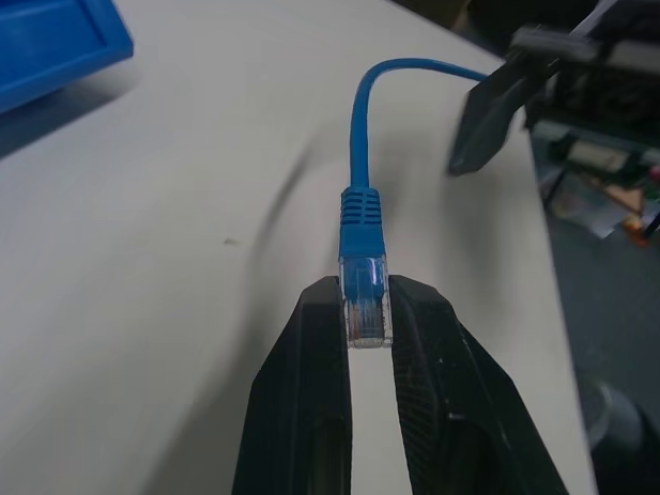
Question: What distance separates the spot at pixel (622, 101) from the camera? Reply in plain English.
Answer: From the look of it, the spot at pixel (622, 101) is 15.3 cm from the camera.

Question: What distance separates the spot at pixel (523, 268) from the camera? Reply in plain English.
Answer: From the look of it, the spot at pixel (523, 268) is 24.6 cm from the camera.

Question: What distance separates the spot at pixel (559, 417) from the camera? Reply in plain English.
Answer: From the look of it, the spot at pixel (559, 417) is 18.2 cm from the camera.

